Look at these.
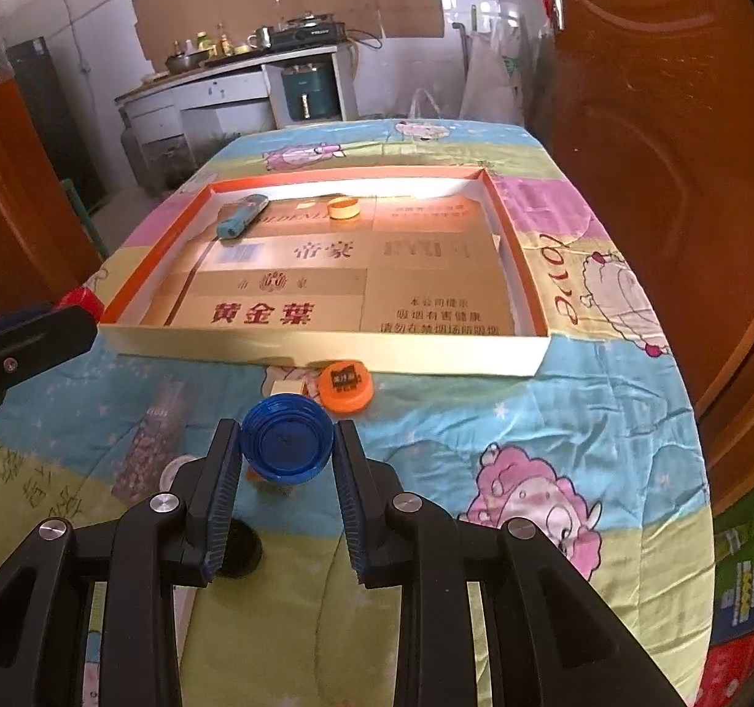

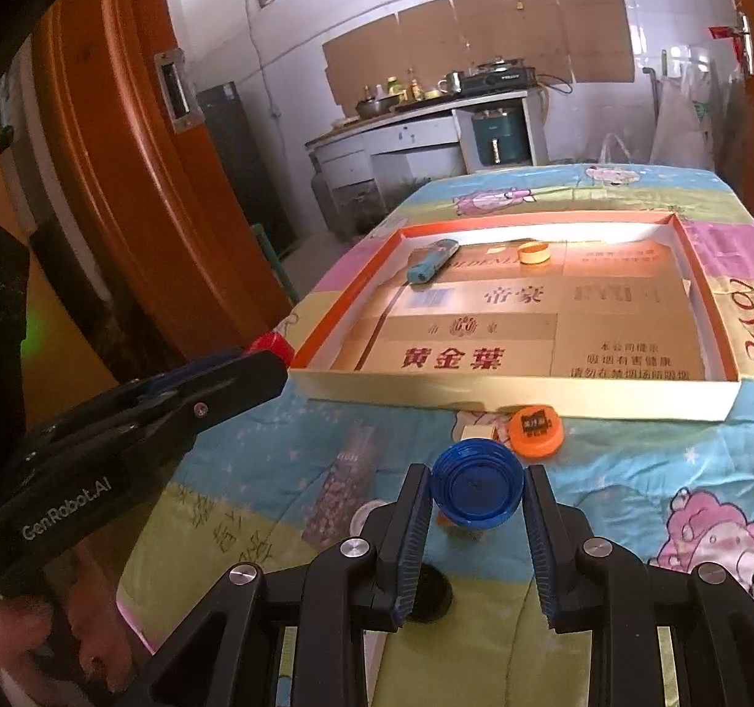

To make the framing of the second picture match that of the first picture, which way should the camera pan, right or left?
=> right
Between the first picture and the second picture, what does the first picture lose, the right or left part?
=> left
